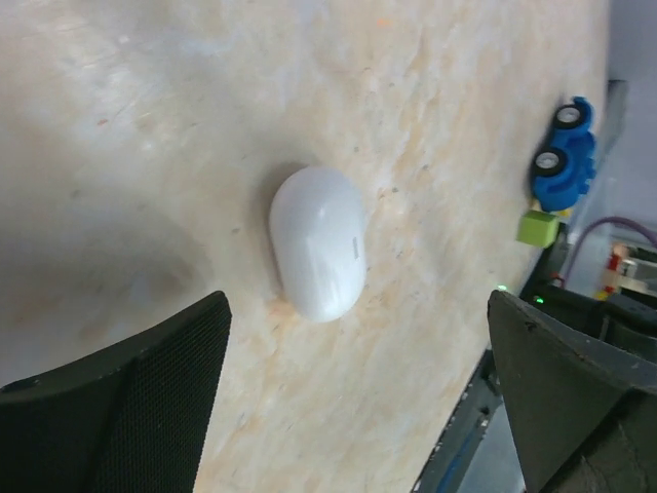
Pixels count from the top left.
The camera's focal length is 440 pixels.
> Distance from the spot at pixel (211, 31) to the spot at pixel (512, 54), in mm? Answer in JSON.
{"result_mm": 226}
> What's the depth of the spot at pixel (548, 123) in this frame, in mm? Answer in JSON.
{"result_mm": 375}
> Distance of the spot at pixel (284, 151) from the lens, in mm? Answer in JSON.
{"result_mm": 168}
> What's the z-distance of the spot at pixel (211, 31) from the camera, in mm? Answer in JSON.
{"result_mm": 133}
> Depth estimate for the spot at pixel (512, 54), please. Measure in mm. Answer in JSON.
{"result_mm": 284}
